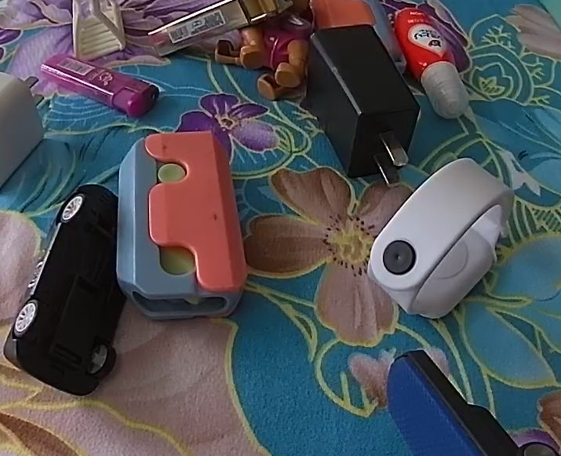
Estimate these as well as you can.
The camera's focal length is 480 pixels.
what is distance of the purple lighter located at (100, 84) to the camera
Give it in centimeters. roughly 22.1cm
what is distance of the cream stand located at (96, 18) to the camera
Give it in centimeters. roughly 23.5cm
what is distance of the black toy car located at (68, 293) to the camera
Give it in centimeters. roughly 14.0cm
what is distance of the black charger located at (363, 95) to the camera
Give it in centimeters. roughly 17.2cm
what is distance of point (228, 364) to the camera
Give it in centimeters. roughly 15.1cm
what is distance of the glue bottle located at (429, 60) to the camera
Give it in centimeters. roughly 21.7cm
